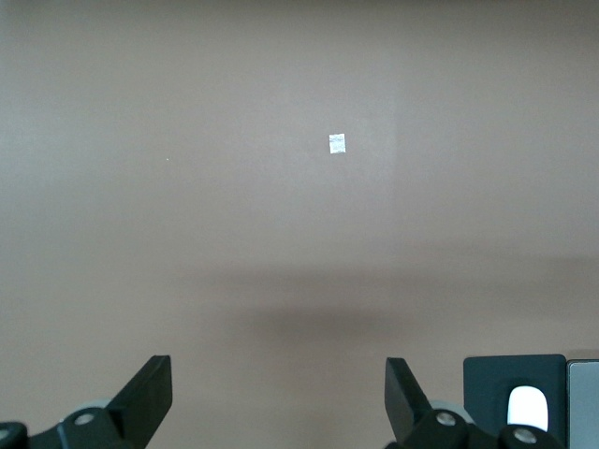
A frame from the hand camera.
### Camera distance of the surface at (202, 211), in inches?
Maybe 23.5in.

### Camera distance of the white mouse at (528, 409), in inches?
Maybe 22.5in.

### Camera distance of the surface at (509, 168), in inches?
Maybe 21.9in.

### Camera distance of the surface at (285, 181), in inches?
Maybe 23.0in.

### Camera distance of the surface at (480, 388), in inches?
Maybe 23.2in.

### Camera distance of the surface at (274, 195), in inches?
Maybe 23.1in.

